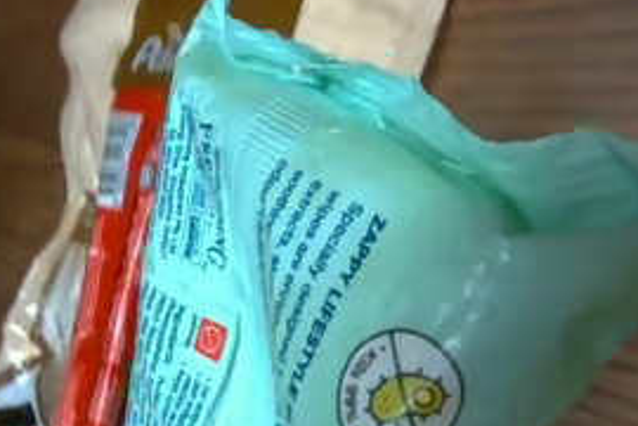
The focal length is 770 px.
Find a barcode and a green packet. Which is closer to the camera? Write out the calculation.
Barcode: pixel (124, 121), depth ≈ 26.1 cm
Green packet: pixel (407, 270), depth ≈ 7.7 cm
Comparison: 7.7 < 26.1
Closer: green packet
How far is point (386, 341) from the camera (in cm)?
7.9
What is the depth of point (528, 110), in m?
0.227
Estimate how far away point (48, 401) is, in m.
0.287
